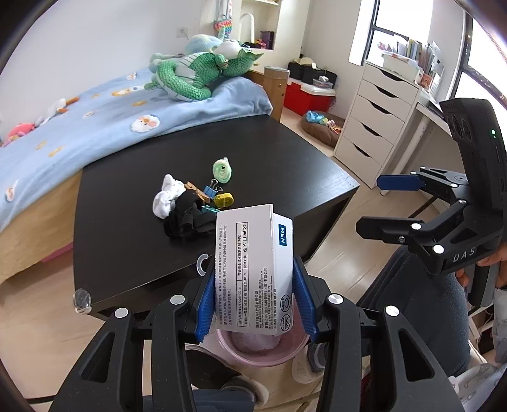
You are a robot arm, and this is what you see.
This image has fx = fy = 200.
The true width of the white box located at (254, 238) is 4.0 cm.
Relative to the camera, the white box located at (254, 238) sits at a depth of 9.5 cm.
